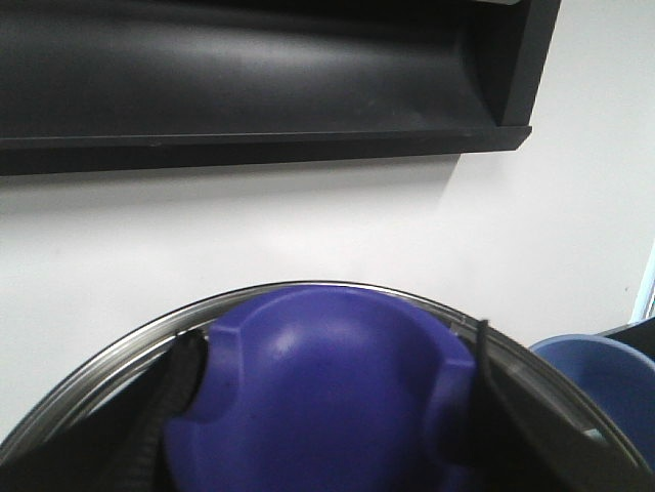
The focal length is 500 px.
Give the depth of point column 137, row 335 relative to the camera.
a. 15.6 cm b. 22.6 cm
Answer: a
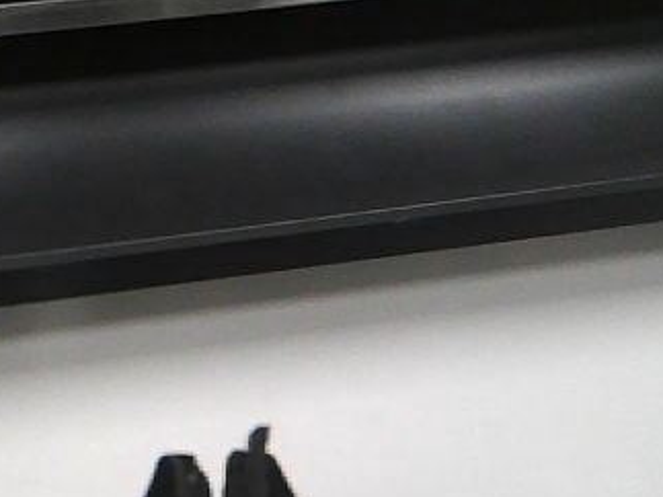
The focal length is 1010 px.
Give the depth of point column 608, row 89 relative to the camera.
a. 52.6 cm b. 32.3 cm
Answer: a
